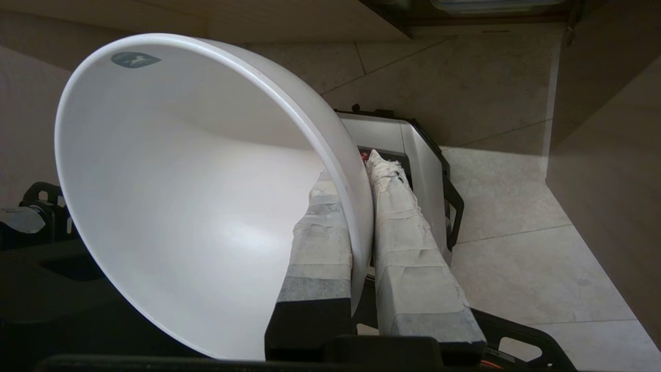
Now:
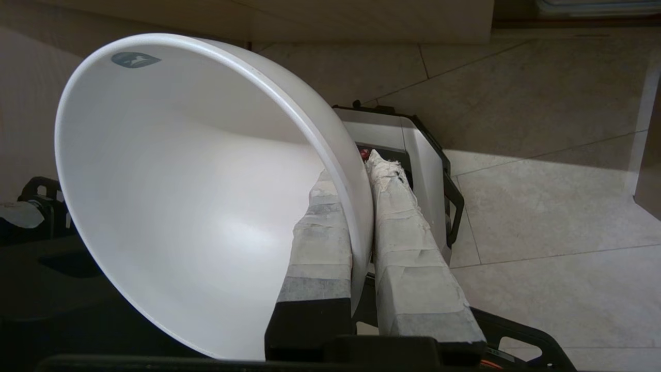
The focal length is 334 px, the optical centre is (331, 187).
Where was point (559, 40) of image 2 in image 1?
[475, 36]
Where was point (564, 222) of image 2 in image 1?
[492, 206]
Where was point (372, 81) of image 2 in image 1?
[316, 77]
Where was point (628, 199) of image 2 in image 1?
[544, 182]
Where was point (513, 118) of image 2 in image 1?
[440, 109]
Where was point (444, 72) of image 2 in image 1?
[379, 68]
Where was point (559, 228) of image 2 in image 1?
[487, 211]
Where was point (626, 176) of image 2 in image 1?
[541, 161]
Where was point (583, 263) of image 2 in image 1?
[510, 244]
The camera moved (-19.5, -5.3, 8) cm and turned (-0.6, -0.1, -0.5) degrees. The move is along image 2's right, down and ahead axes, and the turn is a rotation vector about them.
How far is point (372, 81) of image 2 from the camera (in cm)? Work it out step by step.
Same point in image 1: (316, 77)
Lens distortion: small
Without the rotation = (316, 77) rotated by (0.6, 0.1, 0.5) degrees = (318, 73)
Disparity in x = 318 − 372 = -54 px
Pixels from centre = 318 − 331 = -13 px
Depth = (focal length × move right − pixels from centre × move ahead) ÷ disparity = (334 × (-19.5) − (-13) × 8) ÷ (-54) = (-6513 − (-104)) ÷ (-54) = -6409 ÷ (-54) = 118.7 cm
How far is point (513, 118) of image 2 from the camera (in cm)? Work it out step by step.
Same point in image 1: (440, 109)
Lens distortion: small
Without the rotation = (440, 109) rotated by (0.6, 0.1, 0.5) degrees = (442, 106)
Disparity in x = 442 − 513 = -71 px
Pixels from centre = 442 − 331 = 111 px
Depth = (focal length × move right − pixels from centre × move ahead) ÷ disparity = (334 × (-19.5) − 111 × 8) ÷ (-71) = (-6513 − 888) ÷ (-71) = -7401 ÷ (-71) = 104.2 cm
